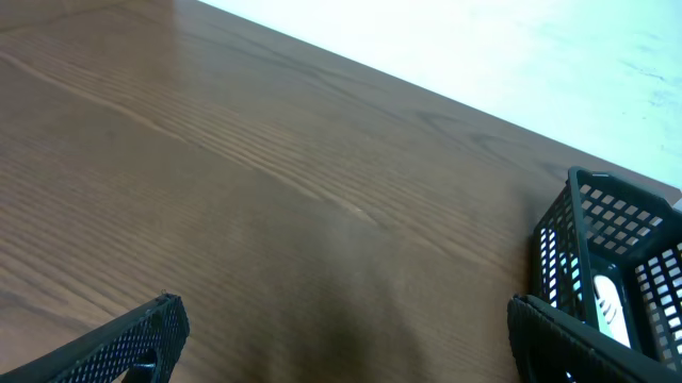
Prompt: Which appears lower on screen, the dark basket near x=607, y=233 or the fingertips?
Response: The fingertips are lower in the photo.

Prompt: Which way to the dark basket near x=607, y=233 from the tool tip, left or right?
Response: Easy: right.

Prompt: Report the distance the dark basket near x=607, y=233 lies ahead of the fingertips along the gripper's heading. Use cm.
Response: About 23.9 cm along the axis.

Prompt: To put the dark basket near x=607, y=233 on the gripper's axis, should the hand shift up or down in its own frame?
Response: The gripper should go down.

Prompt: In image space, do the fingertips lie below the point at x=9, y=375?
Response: No.

